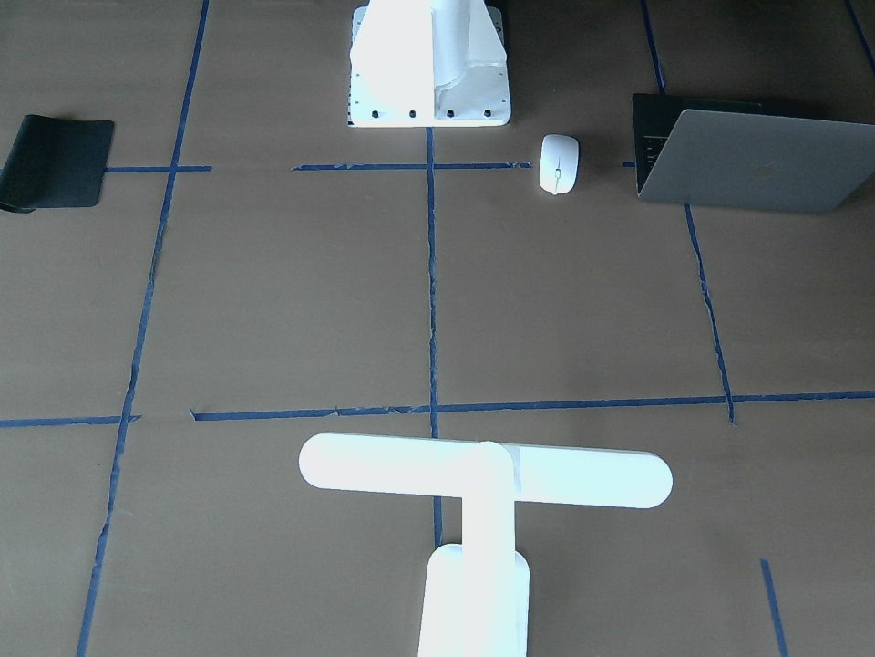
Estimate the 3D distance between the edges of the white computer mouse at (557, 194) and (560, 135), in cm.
10.9
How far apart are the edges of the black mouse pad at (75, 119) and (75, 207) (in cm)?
16.0
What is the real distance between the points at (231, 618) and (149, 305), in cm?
43.5
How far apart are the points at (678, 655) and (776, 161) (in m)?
0.64
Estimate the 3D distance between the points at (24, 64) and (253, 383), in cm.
71.8
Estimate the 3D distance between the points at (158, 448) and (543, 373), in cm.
50.9
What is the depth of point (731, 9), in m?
1.18
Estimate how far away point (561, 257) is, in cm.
93.8
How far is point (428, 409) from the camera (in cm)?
83.5
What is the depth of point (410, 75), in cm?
102.3
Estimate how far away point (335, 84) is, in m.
1.06
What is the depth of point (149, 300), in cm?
88.2
